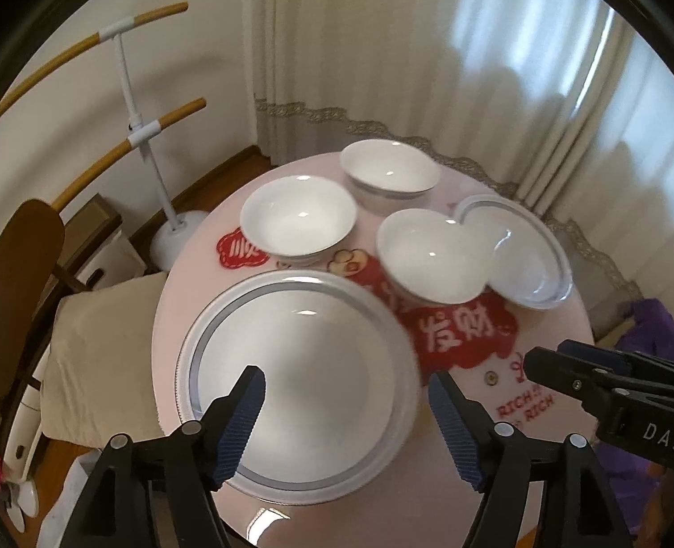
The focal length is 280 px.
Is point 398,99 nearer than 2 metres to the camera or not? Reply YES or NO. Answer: YES.
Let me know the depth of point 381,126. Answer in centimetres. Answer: 104.1 centimetres.
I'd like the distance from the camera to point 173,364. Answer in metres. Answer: 0.234 metres.
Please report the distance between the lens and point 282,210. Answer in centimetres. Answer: 31.8 centimetres.
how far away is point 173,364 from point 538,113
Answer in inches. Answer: 39.0 inches.
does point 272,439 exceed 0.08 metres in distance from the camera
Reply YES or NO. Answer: YES.
